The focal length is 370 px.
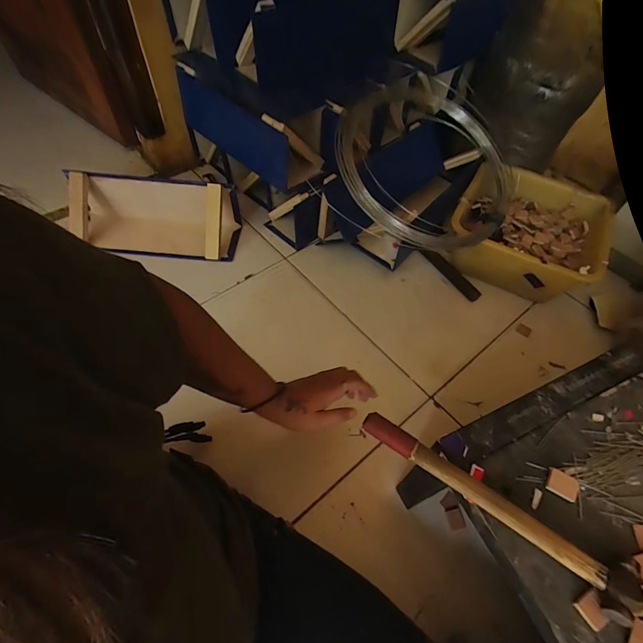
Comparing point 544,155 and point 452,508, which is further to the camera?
point 544,155

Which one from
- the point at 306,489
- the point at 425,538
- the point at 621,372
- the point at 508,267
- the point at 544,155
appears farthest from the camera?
the point at 544,155

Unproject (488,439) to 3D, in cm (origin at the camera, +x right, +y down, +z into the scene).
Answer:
(16.6, 11.7, 36.2)

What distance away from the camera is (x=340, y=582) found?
1.250 ft

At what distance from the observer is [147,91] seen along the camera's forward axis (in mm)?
730

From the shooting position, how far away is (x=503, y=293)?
2.447 feet

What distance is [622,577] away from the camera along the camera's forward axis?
0.28 metres

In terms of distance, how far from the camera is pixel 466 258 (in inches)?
29.33

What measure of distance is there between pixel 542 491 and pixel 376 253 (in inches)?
20.54

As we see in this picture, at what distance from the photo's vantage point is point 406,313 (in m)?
0.69

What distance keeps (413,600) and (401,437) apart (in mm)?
253

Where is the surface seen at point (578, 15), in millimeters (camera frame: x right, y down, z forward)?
(526, -626, 747)

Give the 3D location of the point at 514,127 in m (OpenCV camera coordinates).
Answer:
(0.408, -0.410, 0.772)

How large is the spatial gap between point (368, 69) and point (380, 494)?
88.3 centimetres

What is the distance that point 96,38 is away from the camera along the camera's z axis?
70.2cm

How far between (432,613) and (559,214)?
0.75 metres

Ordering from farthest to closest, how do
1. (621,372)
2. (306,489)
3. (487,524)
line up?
(306,489), (621,372), (487,524)

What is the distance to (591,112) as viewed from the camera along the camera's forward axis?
88.4cm

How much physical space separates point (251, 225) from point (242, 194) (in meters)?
0.10

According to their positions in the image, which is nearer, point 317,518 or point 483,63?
point 317,518

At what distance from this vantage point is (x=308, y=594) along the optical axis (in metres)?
0.36

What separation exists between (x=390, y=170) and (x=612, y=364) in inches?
22.02

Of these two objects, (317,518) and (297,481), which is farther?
(297,481)
